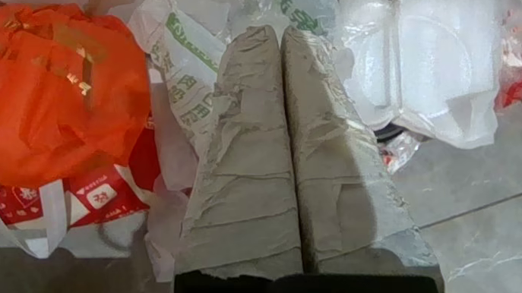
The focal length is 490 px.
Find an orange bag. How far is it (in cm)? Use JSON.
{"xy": [26, 106], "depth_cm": 47.2}
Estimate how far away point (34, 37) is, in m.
0.499
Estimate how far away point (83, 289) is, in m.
0.668
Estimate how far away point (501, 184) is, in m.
0.700
